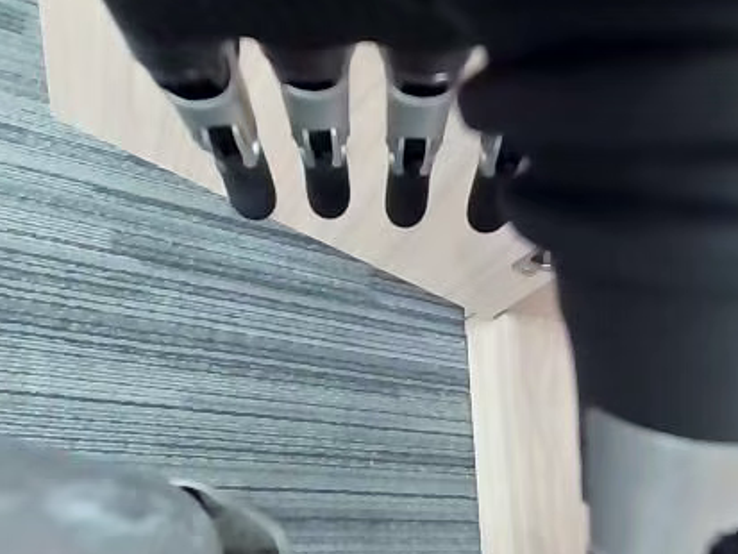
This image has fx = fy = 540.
the pale wood panel near 86,68 depth (from camera) = 39 cm
pixel 247,320 camera range = 49 cm
nearer to lens (pixel 426,301 / pixel 522,483) = Pixel 522,483
distance between the pale wood panel near 86,68 and pixel 395,451 = 38 cm
depth reading for pixel 528,447 = 48 cm
